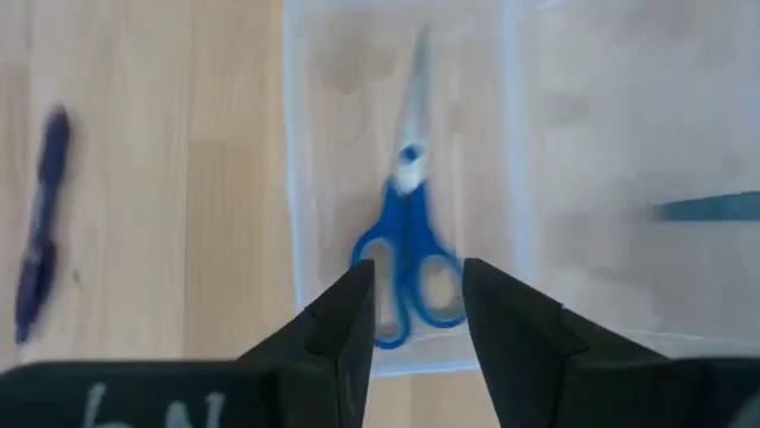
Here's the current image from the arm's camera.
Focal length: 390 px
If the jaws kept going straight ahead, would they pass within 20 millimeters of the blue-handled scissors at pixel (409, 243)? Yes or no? no
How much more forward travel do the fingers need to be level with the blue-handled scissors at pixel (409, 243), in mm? 123 millimeters.
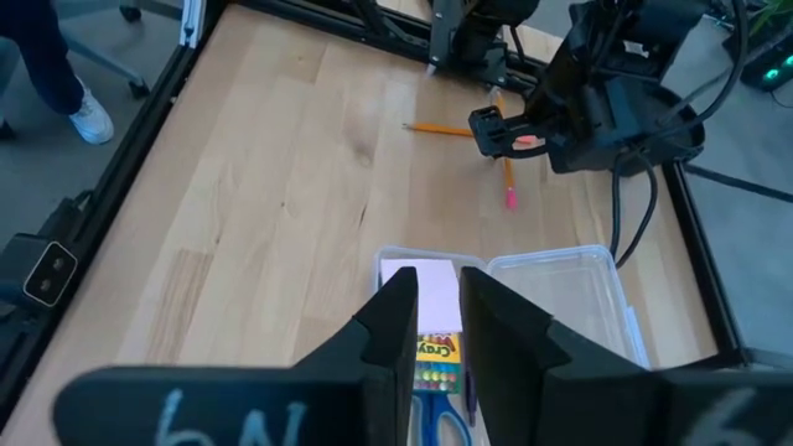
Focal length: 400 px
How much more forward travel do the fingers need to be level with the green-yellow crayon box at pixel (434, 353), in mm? 202 millimeters.
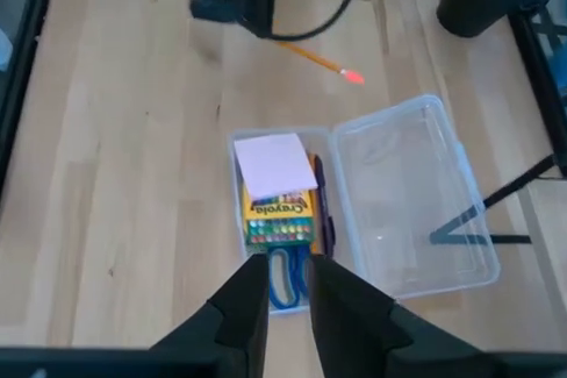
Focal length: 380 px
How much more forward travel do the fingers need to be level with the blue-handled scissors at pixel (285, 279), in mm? 270 millimeters.
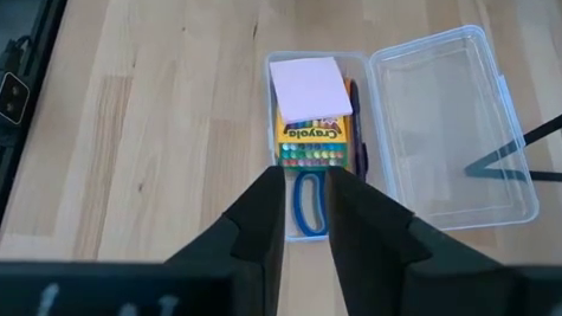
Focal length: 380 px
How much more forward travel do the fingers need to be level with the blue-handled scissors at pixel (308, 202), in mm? 265 millimeters.
